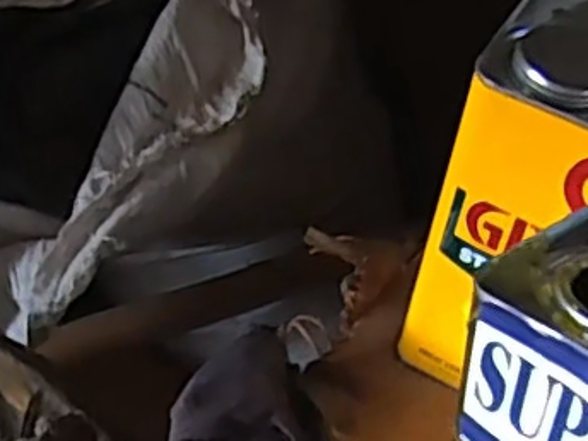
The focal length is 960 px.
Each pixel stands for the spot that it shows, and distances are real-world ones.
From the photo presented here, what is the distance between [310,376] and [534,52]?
24.3 centimetres

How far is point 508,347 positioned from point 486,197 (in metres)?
0.15

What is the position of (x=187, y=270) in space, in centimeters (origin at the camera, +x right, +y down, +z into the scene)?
(-11.2, 5.4, 101.4)

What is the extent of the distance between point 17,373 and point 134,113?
25.9 centimetres

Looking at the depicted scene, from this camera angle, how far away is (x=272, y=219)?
0.96m

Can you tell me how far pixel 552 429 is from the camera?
326 millimetres

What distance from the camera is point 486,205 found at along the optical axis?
47.9 cm

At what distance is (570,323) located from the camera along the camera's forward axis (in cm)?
33.1

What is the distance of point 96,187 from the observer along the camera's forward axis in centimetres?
76.7

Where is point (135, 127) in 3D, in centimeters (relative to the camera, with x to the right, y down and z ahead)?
(-12.8, -7.5, 79.8)

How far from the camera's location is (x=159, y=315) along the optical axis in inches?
43.28

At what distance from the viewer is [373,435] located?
56.1 cm

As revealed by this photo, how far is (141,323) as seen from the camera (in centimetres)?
110.1

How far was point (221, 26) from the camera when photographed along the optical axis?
0.85 m

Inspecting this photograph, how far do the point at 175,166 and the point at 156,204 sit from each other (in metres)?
0.04

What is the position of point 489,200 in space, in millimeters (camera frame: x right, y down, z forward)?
(98, -9, 474)

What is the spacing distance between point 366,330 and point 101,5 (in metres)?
0.38
